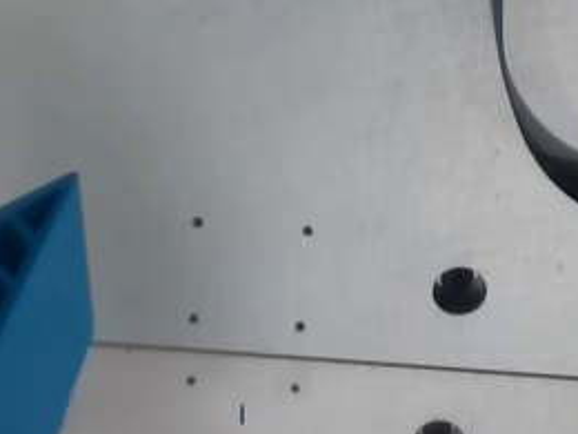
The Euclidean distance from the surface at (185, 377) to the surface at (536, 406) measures 12.3 cm.
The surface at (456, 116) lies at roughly 42.0 cm from the camera.
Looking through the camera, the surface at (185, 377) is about 46.8 cm away.
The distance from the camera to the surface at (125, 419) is 47.6 cm.
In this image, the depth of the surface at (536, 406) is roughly 46.7 cm.
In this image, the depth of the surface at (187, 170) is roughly 43.3 cm.
